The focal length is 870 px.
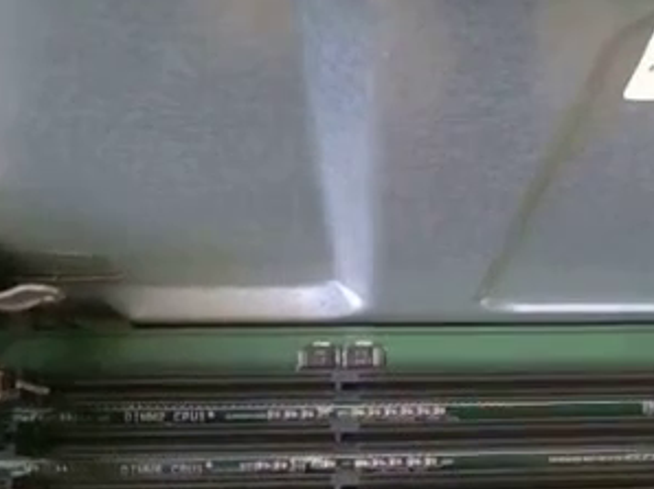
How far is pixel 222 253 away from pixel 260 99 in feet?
0.200

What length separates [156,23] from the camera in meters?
0.082

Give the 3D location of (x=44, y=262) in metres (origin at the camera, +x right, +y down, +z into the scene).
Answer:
(-0.048, 0.003, 0.158)

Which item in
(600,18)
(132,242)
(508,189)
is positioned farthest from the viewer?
(132,242)

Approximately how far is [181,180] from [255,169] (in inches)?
0.44

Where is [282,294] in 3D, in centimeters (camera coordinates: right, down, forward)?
(-0.9, 1.0, 17.6)

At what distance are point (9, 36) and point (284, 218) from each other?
0.057 meters

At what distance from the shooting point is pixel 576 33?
74mm

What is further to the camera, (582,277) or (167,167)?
(582,277)

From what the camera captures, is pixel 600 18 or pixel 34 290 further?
pixel 34 290

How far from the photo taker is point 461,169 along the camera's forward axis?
10.5cm

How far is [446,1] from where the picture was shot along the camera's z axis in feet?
0.231

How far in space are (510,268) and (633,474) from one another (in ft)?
0.187

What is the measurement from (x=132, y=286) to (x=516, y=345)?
0.255 feet

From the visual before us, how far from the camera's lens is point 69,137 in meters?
0.107

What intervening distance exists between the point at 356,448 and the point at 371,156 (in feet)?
0.286

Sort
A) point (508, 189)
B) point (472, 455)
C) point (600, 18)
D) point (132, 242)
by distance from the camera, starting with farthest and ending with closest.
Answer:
point (472, 455), point (132, 242), point (508, 189), point (600, 18)

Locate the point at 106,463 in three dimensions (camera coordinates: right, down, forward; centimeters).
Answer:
(-4.3, 4.4, 17.6)

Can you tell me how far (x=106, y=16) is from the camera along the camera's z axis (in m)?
0.081

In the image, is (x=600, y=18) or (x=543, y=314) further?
(x=543, y=314)

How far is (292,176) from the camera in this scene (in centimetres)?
11.8

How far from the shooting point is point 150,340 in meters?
0.184

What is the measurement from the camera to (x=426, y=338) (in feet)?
0.592
